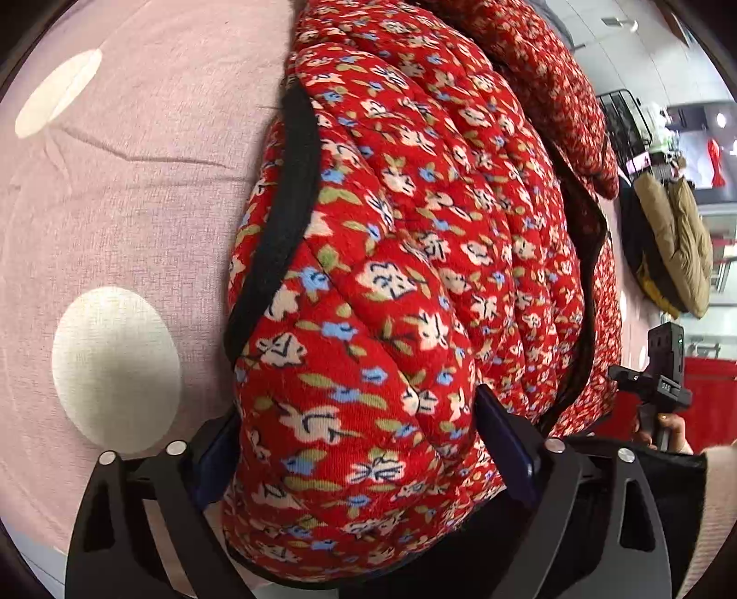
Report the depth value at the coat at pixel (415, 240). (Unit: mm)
98
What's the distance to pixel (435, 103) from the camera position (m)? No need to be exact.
0.11
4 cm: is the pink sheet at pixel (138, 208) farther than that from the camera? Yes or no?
yes
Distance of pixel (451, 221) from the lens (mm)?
103
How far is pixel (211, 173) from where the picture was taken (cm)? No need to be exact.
10
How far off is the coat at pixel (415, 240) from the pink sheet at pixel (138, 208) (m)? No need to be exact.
0.11
